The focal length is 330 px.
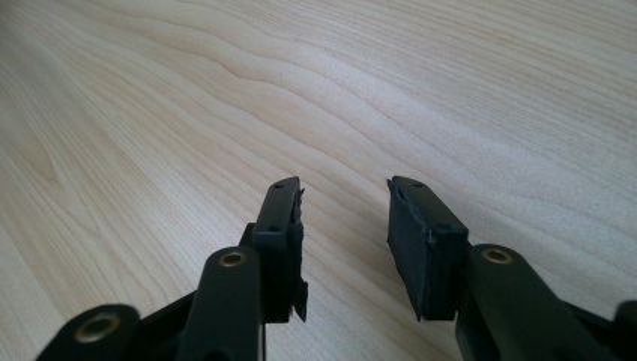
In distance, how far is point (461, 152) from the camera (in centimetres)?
12.7

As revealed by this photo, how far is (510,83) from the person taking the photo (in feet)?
0.427

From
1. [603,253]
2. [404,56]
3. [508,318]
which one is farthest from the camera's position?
[404,56]

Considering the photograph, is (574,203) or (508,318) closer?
(508,318)

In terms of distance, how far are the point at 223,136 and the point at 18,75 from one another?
0.180m

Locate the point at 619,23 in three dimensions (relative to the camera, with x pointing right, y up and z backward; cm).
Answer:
(11.6, 6.0, -12.5)

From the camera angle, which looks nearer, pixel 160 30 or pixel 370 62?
pixel 370 62

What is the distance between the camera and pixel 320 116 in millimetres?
149

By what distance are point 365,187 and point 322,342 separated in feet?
0.202

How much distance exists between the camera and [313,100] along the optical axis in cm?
15.3

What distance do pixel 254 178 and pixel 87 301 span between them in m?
0.099

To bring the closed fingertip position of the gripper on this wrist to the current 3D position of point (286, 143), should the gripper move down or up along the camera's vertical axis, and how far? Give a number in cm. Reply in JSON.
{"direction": "up", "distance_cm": 2.3}

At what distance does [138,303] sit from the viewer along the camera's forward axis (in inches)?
5.74

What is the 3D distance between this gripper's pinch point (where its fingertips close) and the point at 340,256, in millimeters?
28

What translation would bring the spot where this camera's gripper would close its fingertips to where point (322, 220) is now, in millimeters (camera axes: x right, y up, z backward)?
(-7, -10, -22)

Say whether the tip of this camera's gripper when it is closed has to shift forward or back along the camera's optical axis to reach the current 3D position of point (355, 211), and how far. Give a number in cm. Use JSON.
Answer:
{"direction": "forward", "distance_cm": 2.0}

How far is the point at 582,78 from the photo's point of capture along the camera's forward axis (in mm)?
123

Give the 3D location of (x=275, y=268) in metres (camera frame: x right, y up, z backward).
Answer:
(-0.009, -0.019, -0.072)

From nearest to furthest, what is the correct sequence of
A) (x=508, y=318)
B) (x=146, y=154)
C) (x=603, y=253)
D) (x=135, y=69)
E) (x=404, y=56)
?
(x=508, y=318), (x=603, y=253), (x=404, y=56), (x=146, y=154), (x=135, y=69)

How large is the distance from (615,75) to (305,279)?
13.9 cm

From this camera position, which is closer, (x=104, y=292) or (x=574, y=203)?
(x=574, y=203)

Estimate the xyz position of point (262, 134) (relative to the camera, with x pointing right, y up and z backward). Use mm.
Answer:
(-26, 22, -155)

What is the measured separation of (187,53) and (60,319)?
0.492 feet

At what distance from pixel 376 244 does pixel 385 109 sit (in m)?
0.058

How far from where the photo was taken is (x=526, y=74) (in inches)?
5.09

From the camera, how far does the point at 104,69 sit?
0.201 meters

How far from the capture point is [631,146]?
112 millimetres
